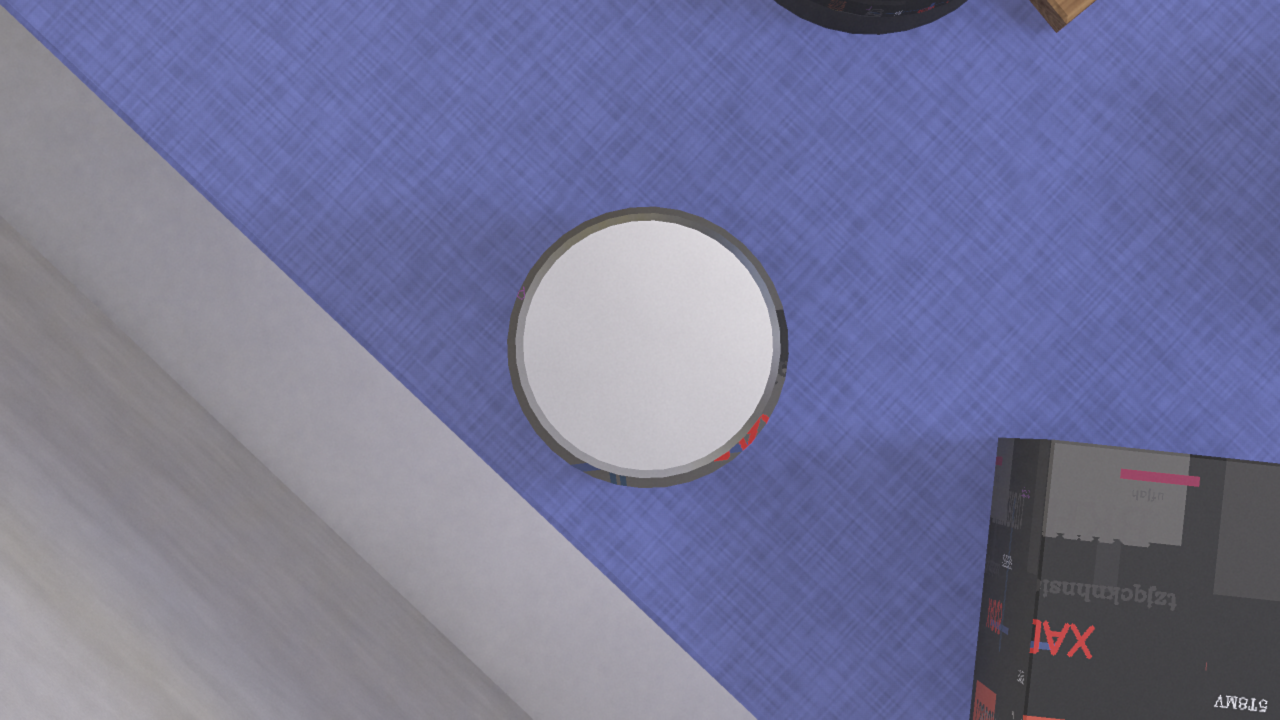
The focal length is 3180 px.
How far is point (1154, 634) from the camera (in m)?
0.780
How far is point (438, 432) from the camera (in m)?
1.646
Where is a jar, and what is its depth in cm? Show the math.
Position in the image: (647, 347)
Endpoints: (507, 347), (788, 347)
Apparent span = 788 - 507 = 281 px
Actual span ~ 7.1 cm
Distance = focal length * actual span / apparent span = 3180 * 7.1 / 281 = 80.3 cm
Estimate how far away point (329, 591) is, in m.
1.414
